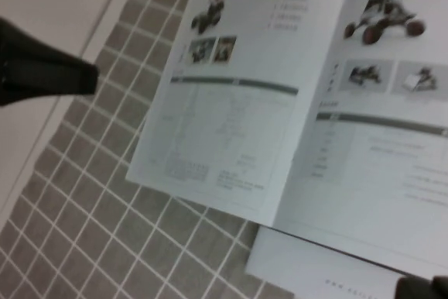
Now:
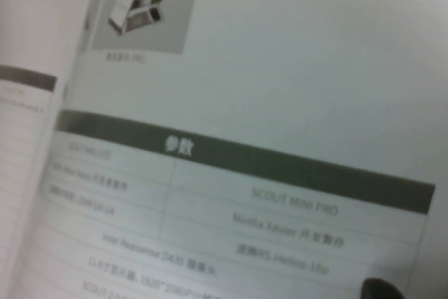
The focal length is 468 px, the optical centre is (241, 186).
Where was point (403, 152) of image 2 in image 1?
out of view
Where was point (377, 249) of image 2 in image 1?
out of view
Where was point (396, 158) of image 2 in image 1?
out of view
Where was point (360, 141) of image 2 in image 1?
out of view
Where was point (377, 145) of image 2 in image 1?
out of view
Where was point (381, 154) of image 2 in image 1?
out of view
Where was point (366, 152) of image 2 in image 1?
out of view
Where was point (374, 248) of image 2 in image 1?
out of view
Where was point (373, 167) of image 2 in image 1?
out of view
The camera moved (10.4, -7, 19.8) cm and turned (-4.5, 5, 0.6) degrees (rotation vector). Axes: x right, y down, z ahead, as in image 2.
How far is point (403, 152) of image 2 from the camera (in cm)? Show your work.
Same point in image 1: out of view, so can't triangulate
Depth ≈ 11.3 cm
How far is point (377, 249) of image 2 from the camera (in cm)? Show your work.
Same point in image 1: out of view, so can't triangulate
Depth ≈ 11.5 cm
